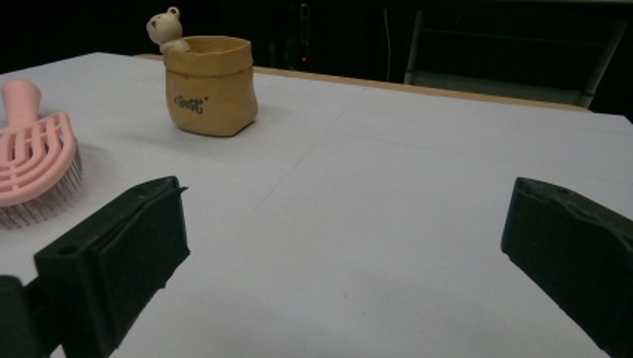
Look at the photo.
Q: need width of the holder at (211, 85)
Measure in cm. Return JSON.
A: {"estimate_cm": 7.7}
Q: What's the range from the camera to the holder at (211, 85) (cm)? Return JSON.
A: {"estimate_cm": 27.6}
